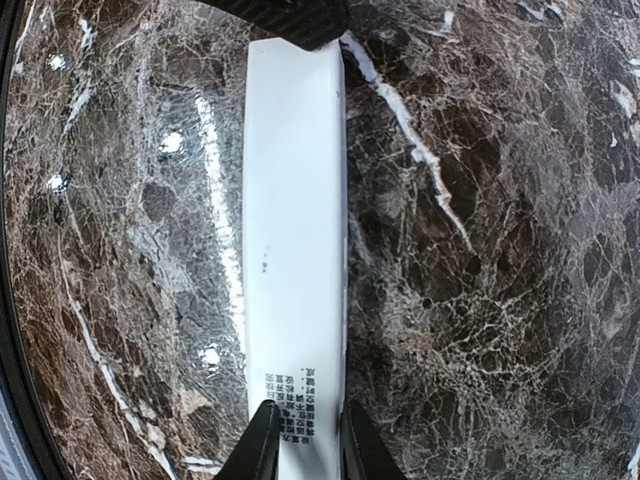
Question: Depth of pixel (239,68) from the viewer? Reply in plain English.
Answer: About 4.8 in from the camera.

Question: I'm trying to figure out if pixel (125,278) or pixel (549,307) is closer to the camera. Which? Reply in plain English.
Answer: Pixel (549,307), by the look of it.

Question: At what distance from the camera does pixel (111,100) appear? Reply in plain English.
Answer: Somewhere near 5.3 in.

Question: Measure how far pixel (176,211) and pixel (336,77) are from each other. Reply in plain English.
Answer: Estimated: 3.2 in.

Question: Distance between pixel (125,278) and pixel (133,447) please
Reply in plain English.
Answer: roughly 3.5 in

